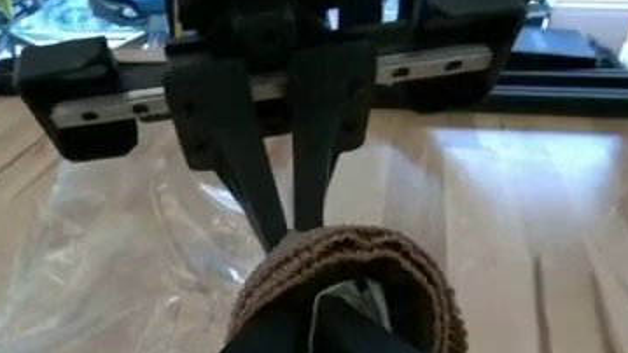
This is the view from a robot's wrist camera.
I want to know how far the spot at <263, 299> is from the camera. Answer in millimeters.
98 millimetres
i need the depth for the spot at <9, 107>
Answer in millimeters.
647 millimetres
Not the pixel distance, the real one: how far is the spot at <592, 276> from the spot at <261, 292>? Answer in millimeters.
334 millimetres
